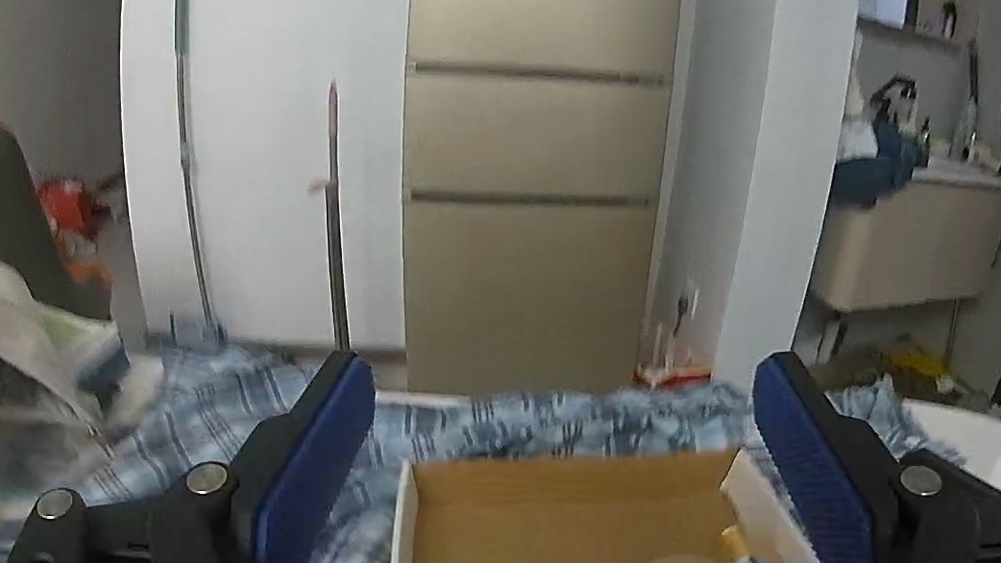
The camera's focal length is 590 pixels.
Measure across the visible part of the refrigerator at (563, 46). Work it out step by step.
Real size ≈ 50.9 cm
Opposite edges: (410, 33), (674, 57)
Apparent size = sqrt((674 - 410)^2 + (57 - 33)^2) = 265 px
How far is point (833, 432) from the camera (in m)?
0.08
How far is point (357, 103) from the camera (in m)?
1.52
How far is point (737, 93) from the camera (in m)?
1.41
